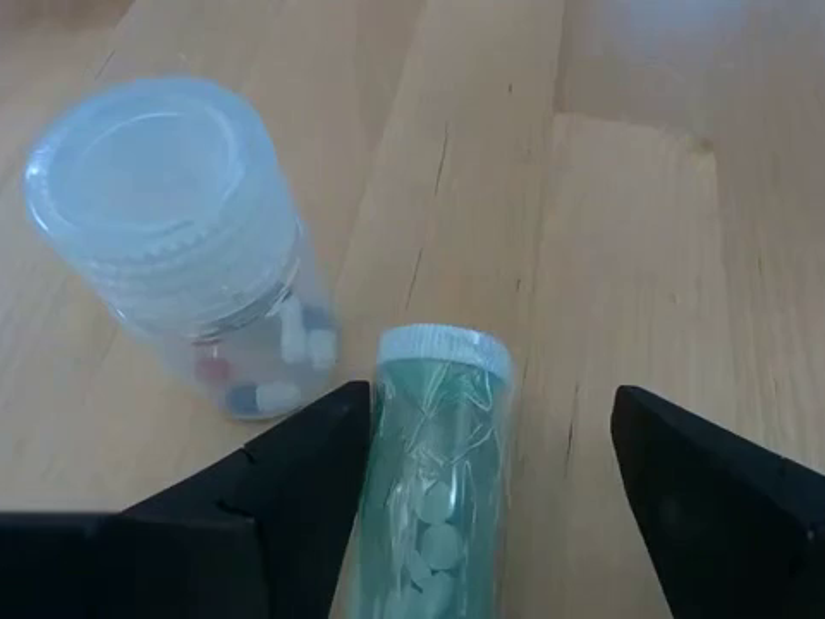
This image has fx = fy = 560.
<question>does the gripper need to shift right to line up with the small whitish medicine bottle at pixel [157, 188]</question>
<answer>No.</answer>
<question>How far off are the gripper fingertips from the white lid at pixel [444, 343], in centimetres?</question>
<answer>Approx. 1.9 cm.</answer>
